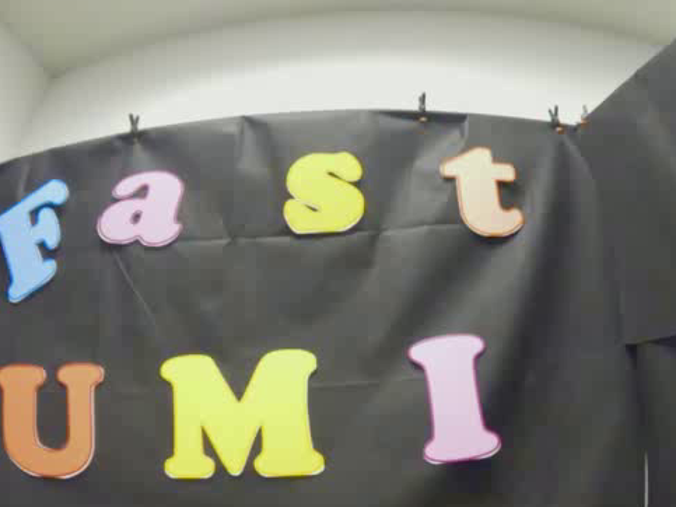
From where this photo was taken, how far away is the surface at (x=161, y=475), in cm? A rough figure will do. I'd say 80 centimeters.
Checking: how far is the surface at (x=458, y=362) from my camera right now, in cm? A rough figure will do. Close to 88 centimeters.
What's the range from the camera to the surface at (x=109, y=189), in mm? I'd say 1080 millimeters.
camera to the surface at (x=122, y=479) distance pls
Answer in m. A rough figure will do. 0.79 meters, roughly.
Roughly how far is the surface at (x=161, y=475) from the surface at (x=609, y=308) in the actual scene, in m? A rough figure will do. 1.11 meters
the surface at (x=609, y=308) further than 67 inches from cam No.
